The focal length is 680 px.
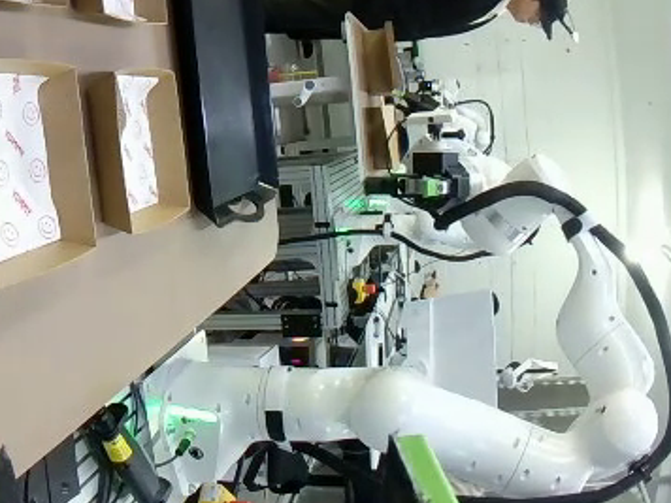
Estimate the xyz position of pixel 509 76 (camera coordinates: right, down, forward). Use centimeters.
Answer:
(128.2, -123.8, 473.1)

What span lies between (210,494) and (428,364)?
1797mm

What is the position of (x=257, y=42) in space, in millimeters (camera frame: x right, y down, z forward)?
(-112, -315, 991)

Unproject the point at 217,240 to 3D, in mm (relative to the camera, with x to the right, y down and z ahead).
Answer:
(-151, -14, 871)

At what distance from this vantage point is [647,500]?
163.94 inches

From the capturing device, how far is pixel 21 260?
1.467ft

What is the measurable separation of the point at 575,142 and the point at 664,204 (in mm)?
838

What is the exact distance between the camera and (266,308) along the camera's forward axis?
9.443 ft

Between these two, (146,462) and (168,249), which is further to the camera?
(146,462)

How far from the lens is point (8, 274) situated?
0.42 m

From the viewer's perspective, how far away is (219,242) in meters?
0.87

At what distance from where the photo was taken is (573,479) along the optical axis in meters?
0.86

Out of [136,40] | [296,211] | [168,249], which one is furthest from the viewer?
[296,211]

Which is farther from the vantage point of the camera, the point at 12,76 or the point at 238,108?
the point at 238,108

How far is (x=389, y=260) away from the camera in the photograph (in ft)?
10.88

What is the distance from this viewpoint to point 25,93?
0.46 meters

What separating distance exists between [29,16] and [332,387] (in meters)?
0.70

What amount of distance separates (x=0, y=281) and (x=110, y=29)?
303 millimetres

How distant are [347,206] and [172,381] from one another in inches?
76.57

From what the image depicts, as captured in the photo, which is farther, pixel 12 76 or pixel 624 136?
pixel 624 136

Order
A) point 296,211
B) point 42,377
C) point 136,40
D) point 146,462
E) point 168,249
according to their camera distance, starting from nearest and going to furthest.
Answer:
point 42,377, point 136,40, point 168,249, point 146,462, point 296,211

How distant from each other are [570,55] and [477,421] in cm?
438.0

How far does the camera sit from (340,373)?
40.31 inches
